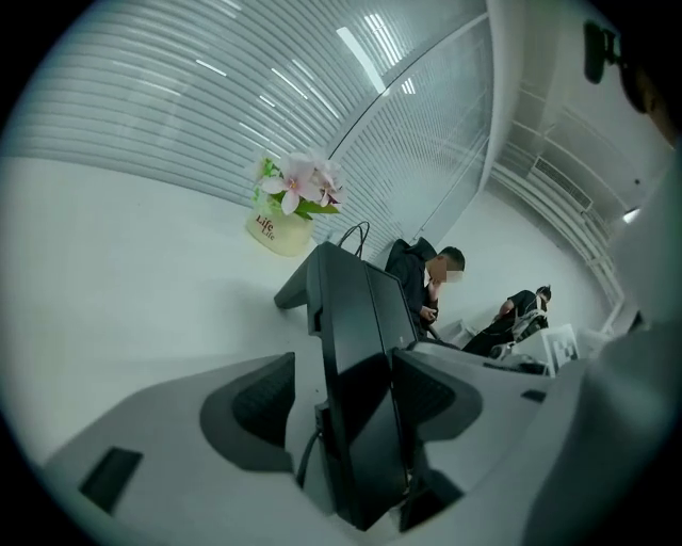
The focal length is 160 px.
Could you estimate how far the point at (230, 359) is from the camera? (Unit: inches) It's roughly 3.9in from the lens.
Could you estimate how far the point at (410, 178) is from the camera? (Unit: inches) It's roughly 28.1in from the lens.
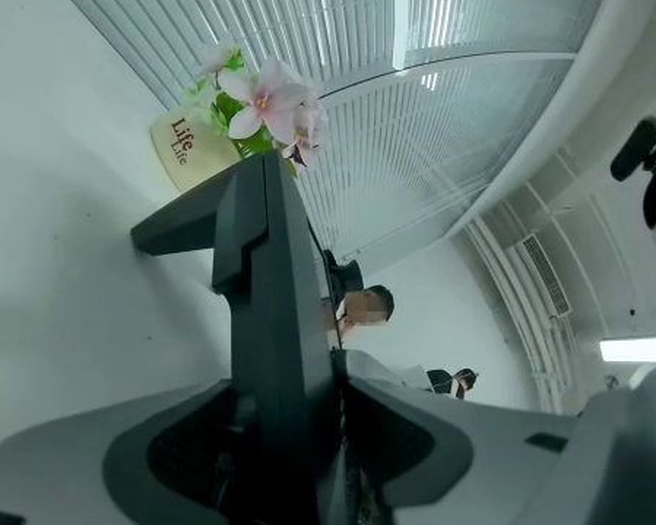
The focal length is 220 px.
Could you estimate how far the point at (244, 198) is from the camera? (Unit: inches) It's roughly 3.4in from the lens.
Could you estimate how far the point at (290, 288) is from the camera? (Unit: inches) It's roughly 2.7in from the lens.
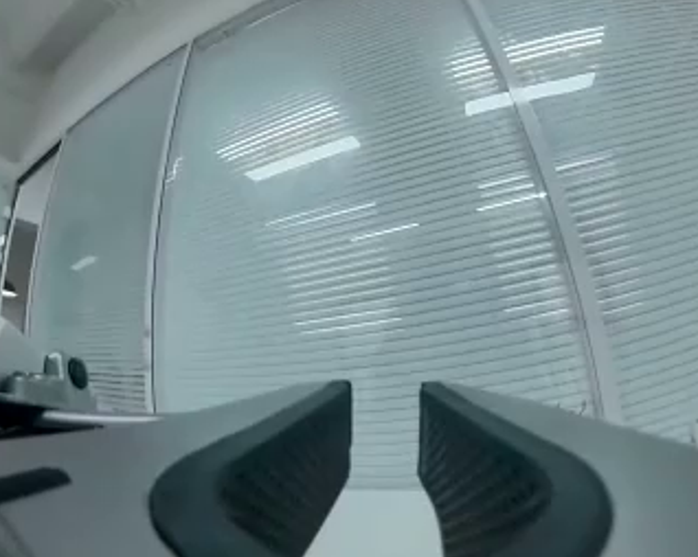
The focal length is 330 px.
Could you estimate how far the point at (534, 33) is from the camera? (Unit: inches) It's roughly 23.7in from the lens.
Could you estimate how far the point at (161, 119) is from the camera? (Unit: inches) It's roughly 42.9in from the lens.
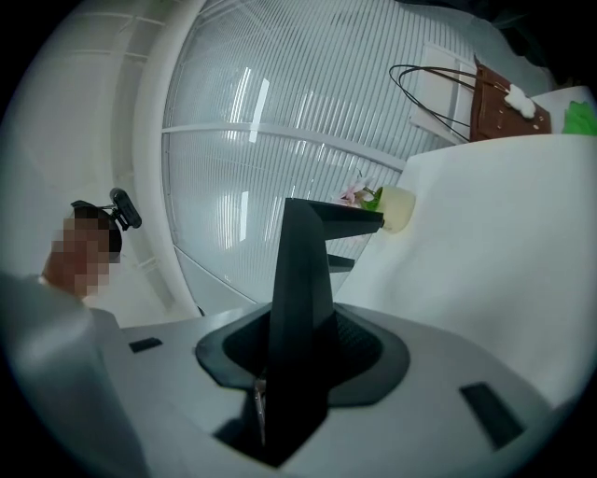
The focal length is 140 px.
Could you estimate how far the point at (372, 325) is from the camera? (Unit: inches) It's roughly 2.6in from the lens.
Could you estimate how far the point at (230, 223) is from the camera? (Unit: inches) It's roughly 29.2in from the lens.
